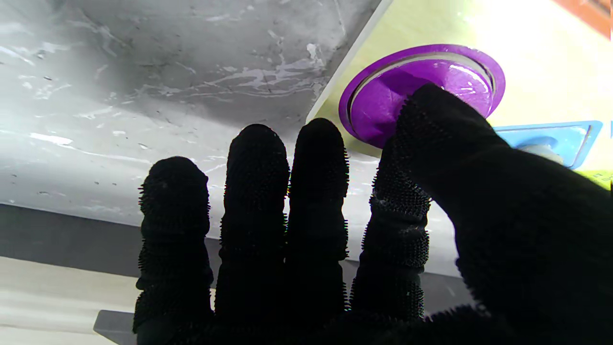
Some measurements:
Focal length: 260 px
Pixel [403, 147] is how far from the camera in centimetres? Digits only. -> 7.9
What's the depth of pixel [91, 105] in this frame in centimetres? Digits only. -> 11.0
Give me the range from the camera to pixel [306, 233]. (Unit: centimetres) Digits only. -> 10.1
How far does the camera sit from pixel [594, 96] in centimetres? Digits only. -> 7.6
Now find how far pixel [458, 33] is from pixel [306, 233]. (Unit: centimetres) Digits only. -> 7.7
